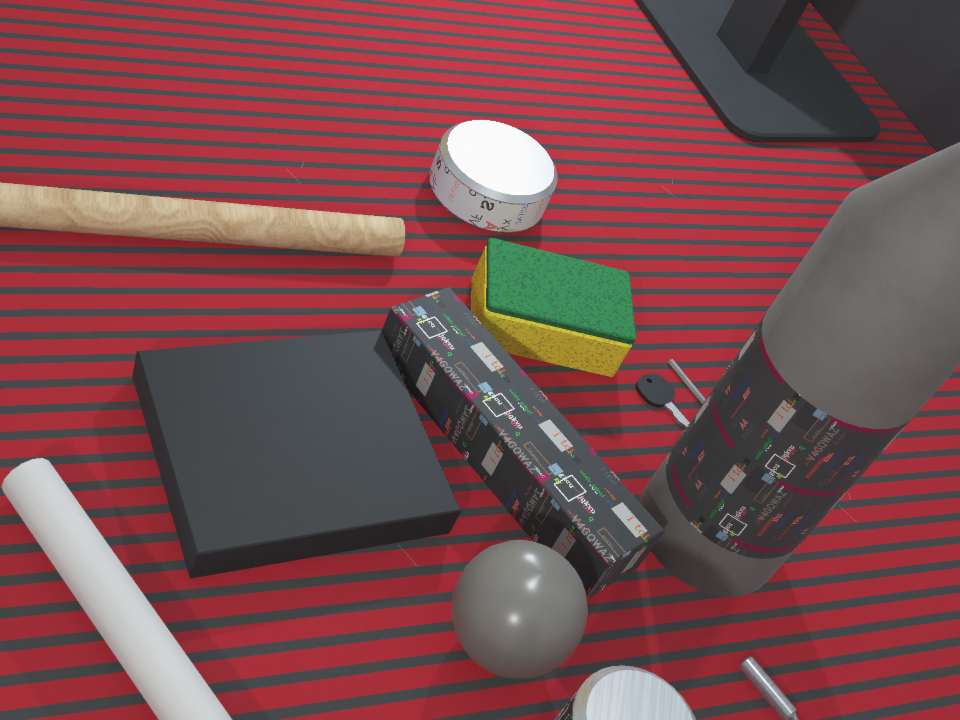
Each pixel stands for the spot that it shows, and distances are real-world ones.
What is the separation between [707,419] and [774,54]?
0.539 m

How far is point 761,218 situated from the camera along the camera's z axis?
0.965 m

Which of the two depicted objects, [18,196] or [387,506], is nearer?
[387,506]

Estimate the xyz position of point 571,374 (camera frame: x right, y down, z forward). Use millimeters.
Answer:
(57, 9, 782)

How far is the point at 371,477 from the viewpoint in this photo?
0.650 meters

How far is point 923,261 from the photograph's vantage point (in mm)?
534

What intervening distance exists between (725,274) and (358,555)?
0.389m

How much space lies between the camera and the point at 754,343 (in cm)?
62.2

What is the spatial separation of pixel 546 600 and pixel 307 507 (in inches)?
5.15

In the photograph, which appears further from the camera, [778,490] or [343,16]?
[343,16]

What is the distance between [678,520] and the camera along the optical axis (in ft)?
2.239

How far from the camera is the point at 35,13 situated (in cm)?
85.2

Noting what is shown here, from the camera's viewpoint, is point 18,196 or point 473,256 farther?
point 473,256

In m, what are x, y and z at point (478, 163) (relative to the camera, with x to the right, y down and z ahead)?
(-0.001, -0.132, 0.838)

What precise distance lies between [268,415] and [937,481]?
45.0 centimetres

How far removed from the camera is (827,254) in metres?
0.568

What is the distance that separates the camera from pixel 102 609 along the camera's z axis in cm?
55.6
